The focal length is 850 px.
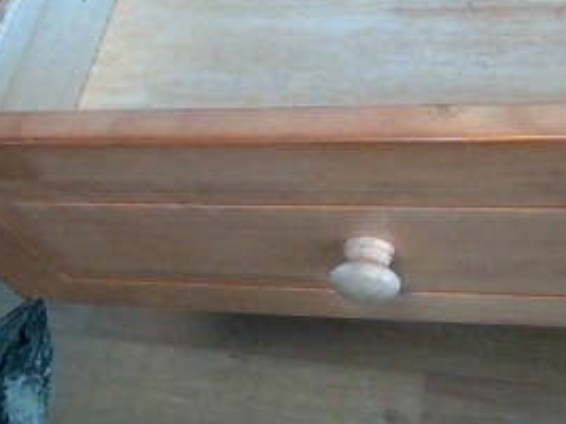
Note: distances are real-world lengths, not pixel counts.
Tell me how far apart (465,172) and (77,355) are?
0.520m

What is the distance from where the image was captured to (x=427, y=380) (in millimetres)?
628

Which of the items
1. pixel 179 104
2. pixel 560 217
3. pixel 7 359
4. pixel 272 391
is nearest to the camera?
pixel 7 359

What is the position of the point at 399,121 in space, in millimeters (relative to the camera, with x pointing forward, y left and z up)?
(251, -35, 27)

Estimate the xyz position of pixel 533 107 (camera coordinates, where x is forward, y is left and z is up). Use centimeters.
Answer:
(24.2, -7.3, 3.1)

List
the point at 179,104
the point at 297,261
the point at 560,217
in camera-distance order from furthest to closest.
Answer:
the point at 179,104 > the point at 297,261 > the point at 560,217

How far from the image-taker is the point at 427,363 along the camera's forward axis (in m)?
0.634

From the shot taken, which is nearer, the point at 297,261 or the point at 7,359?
the point at 7,359

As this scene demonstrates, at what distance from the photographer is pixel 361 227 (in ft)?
0.984

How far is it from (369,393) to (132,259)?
1.060 feet

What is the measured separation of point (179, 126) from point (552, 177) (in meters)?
0.118

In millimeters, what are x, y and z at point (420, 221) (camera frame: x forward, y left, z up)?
(288, -47, -3)

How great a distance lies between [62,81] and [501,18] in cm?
21.9

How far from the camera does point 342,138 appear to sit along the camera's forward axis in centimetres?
25.5

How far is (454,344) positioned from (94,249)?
357 millimetres

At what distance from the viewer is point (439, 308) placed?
35.0cm

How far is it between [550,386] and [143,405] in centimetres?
30.6

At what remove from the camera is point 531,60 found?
384 millimetres

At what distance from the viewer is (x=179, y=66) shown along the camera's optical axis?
43.3 cm

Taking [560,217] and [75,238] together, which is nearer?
[560,217]

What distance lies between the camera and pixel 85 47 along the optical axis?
0.441 meters

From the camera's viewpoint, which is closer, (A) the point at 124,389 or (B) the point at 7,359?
(B) the point at 7,359

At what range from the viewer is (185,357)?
685 millimetres
